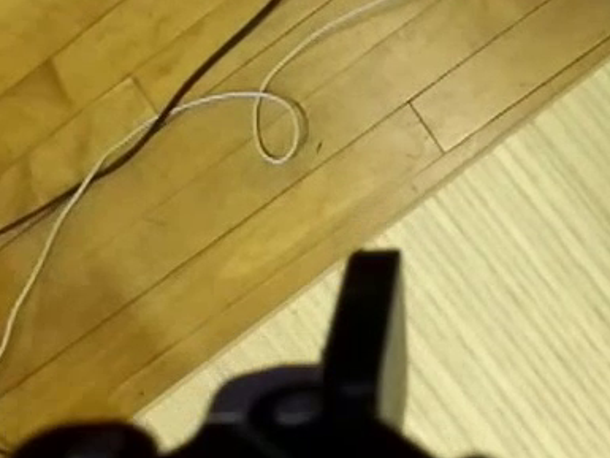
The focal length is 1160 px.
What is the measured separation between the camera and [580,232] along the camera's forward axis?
0.966 ft

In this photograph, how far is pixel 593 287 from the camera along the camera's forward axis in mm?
296

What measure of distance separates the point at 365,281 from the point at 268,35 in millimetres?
921

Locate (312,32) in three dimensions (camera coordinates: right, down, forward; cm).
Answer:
(0.8, -17.4, 103.3)

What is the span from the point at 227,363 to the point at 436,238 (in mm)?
68

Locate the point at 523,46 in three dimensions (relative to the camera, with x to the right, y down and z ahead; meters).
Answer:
(0.187, -0.156, 0.973)

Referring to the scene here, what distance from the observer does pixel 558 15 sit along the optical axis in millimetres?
959

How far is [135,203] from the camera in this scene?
1.11m

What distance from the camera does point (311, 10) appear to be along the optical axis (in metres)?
1.03

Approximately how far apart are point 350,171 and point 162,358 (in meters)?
0.26

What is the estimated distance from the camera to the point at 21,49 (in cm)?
112.9

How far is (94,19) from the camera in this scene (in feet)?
3.61

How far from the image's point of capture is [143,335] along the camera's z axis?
3.702 ft

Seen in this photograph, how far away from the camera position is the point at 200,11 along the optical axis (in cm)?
106.6

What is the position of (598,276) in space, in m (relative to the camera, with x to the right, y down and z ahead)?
(0.076, 0.013, 0.295)
